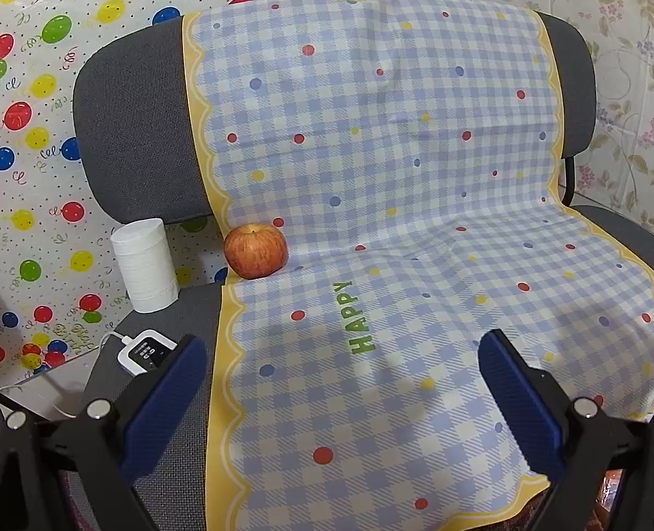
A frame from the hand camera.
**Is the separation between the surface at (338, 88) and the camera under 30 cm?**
no

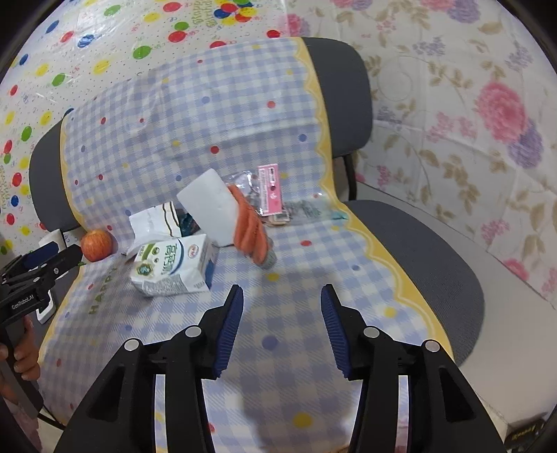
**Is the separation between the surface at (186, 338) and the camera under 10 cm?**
yes

